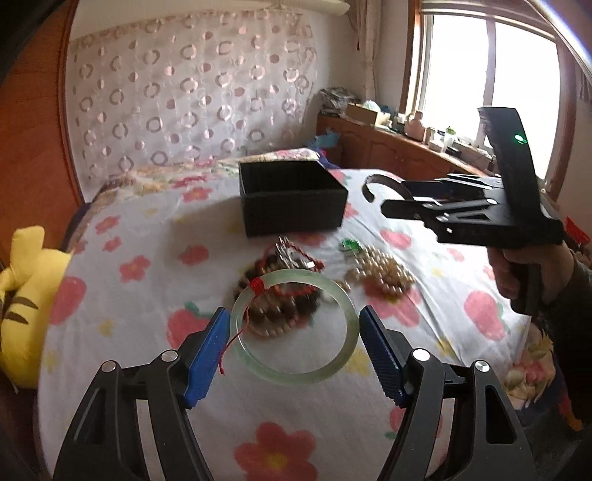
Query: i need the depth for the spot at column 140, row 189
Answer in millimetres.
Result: 913
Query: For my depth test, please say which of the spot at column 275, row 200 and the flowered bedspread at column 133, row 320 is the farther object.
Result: spot at column 275, row 200
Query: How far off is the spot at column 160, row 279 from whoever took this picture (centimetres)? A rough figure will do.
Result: 21
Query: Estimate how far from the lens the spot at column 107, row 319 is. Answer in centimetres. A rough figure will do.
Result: 16
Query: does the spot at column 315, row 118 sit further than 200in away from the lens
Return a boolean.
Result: false
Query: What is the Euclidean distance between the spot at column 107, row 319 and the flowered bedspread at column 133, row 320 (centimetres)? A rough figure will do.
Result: 3
